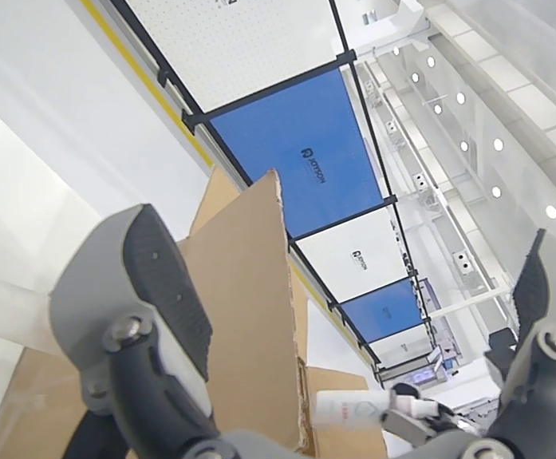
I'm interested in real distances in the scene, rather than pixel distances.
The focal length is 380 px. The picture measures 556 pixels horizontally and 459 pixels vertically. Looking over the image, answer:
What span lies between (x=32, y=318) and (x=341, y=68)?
96.74 inches

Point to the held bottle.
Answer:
(349, 409)

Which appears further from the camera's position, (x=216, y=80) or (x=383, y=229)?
(x=383, y=229)

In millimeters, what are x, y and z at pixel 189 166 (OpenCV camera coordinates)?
(-523, -381, 2399)

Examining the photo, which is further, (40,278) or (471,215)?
(471,215)

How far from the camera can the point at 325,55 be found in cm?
231.9

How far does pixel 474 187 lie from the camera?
29.122 feet

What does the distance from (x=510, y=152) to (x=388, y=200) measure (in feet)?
21.531

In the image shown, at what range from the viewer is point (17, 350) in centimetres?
37.9

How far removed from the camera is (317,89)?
2.483m

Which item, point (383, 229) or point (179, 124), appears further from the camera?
point (383, 229)

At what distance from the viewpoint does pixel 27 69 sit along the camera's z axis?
144.0 cm

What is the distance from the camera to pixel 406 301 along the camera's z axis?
4531mm

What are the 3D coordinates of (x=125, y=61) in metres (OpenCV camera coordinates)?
(-0.800, -0.889, 2.116)

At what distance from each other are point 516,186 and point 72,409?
30.853 feet

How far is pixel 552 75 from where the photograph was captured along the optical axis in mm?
6903

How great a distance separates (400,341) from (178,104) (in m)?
4.404

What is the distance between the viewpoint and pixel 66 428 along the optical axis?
29.4 centimetres
